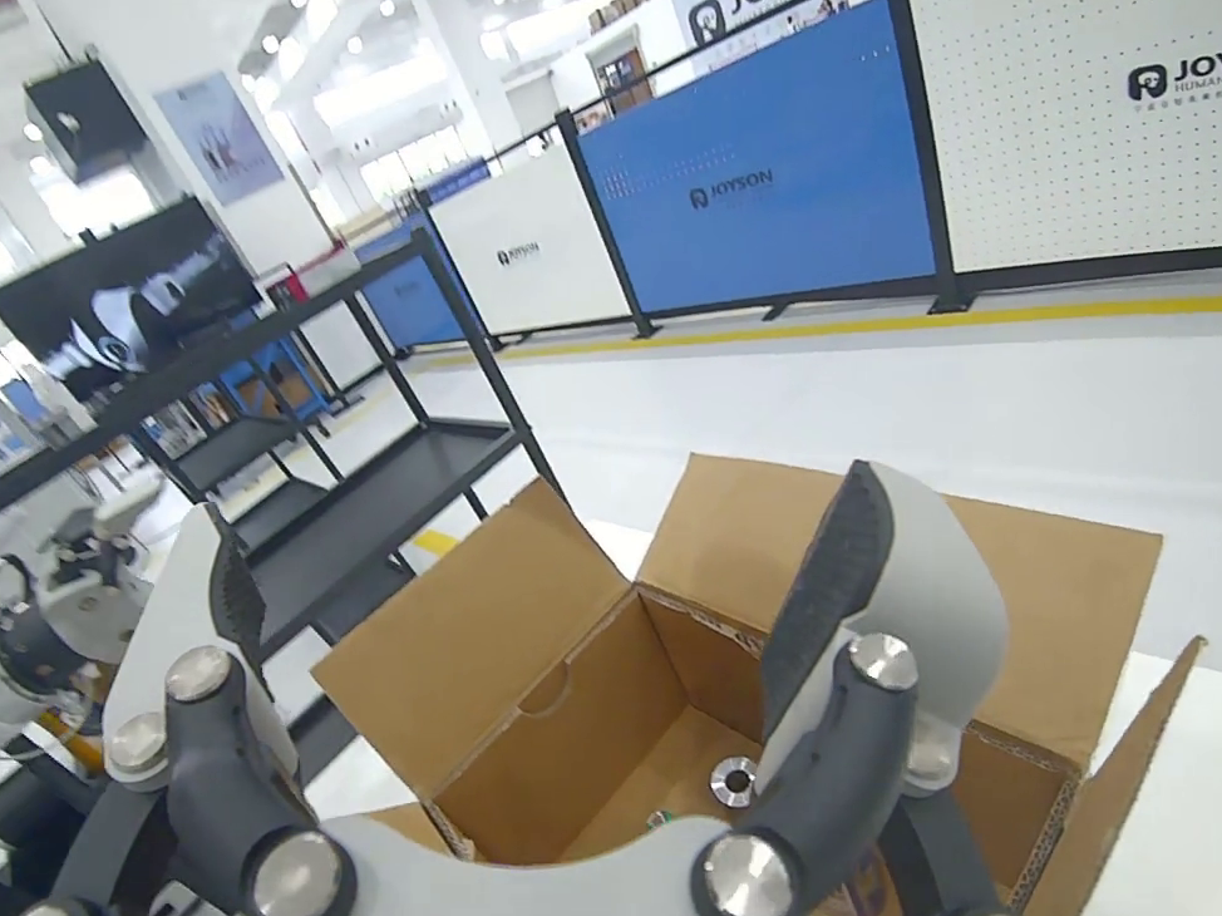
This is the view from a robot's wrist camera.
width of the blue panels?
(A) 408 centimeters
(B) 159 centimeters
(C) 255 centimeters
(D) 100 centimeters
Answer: D
